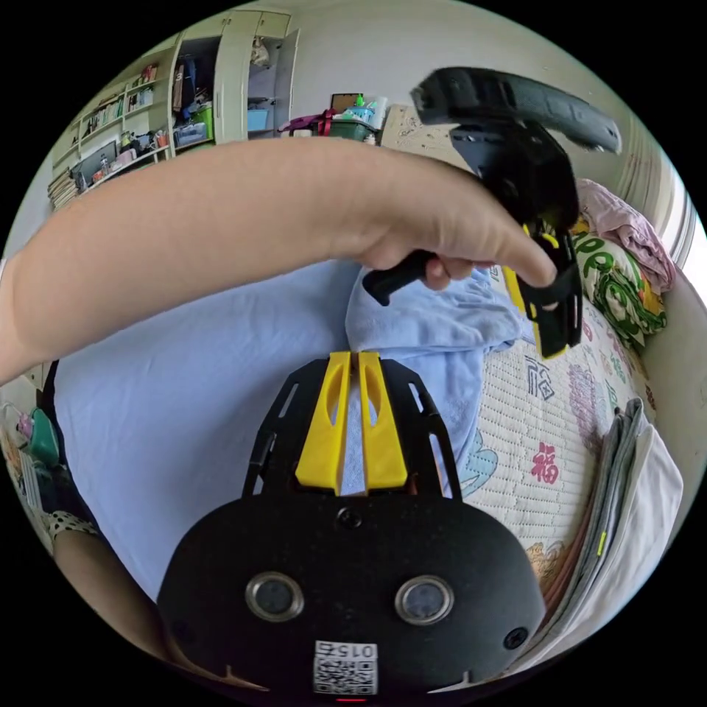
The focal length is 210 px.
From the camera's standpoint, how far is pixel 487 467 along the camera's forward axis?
319mm

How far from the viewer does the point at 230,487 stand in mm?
239

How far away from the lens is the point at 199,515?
0.207 meters

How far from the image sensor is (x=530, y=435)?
13.71 inches

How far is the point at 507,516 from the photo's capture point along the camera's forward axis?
265mm
